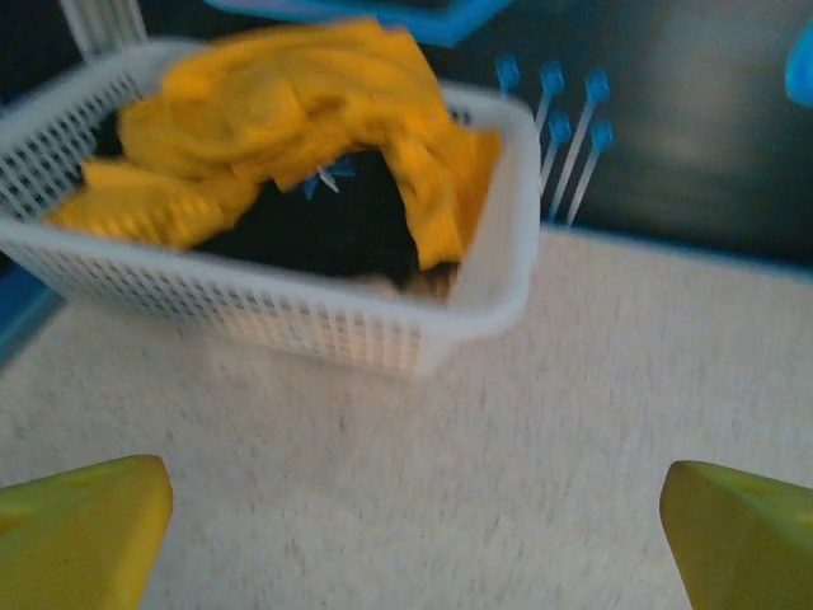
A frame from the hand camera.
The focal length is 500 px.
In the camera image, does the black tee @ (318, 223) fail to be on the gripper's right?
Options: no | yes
yes
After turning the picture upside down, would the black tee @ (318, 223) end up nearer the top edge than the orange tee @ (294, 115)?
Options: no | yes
yes
